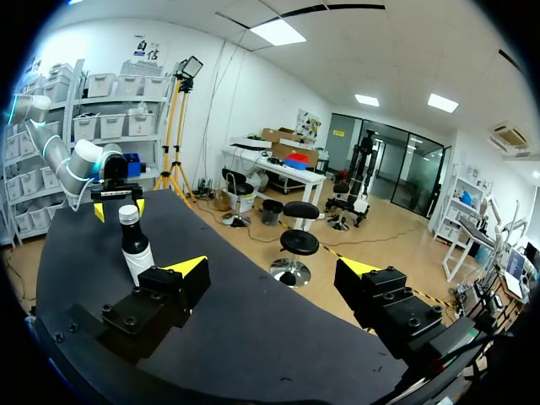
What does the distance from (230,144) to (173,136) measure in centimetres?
92.2

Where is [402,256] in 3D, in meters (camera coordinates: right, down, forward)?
(1.819, 0.813, 1.933)

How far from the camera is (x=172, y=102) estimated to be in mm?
1436

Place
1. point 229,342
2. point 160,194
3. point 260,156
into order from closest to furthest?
point 229,342, point 160,194, point 260,156

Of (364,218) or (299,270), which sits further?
(364,218)

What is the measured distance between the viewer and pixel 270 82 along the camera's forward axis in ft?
9.554

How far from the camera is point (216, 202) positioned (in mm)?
2360

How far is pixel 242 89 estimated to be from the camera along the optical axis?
2.560 meters

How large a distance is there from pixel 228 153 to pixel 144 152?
3.903 feet

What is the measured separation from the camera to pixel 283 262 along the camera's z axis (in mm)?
1573

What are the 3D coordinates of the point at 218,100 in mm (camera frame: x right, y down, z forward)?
(-859, -1514, 2340)

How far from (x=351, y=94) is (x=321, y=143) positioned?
6.668 ft

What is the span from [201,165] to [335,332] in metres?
2.755

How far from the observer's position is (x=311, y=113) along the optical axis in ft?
14.195

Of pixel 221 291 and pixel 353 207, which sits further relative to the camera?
pixel 353 207

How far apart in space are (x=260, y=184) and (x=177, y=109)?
184.4 centimetres

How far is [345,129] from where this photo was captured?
16.726 ft

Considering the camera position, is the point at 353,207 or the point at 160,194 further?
the point at 353,207

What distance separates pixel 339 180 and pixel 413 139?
267.9cm

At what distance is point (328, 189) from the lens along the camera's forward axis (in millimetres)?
4324

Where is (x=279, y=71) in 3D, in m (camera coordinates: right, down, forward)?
(0.114, -2.605, 2.942)

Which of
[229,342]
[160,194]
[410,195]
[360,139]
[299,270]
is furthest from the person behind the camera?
[360,139]

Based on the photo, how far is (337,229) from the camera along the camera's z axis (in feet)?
8.198
